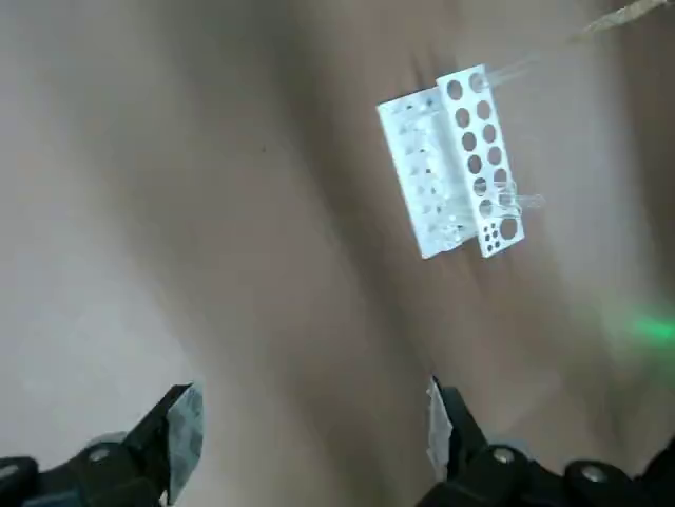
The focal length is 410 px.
What's the z-distance of pixel column 261, row 21 from the camera (cm)? A rough figure will do. Don't use digits. forty-seven centimetres
How far is pixel column 134, row 91 located from pixel column 34, row 418 (cm)? A rough figure will do. Don't use digits. thirty-six centimetres
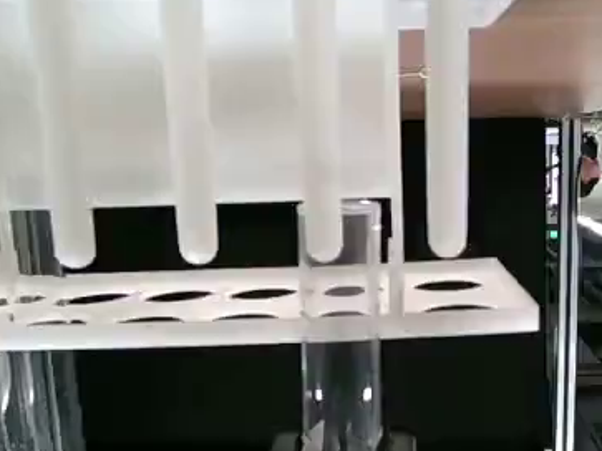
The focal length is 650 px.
What's the z-distance of pixel column 120, row 155 from the camera (cm)? A rough figure will do. Don't use digits. nineteen centimetres
How far is pixel column 296, row 14 located from the rack located at column 196, row 17 (cm)? A rough figure will do. Don't use digits. two centimetres
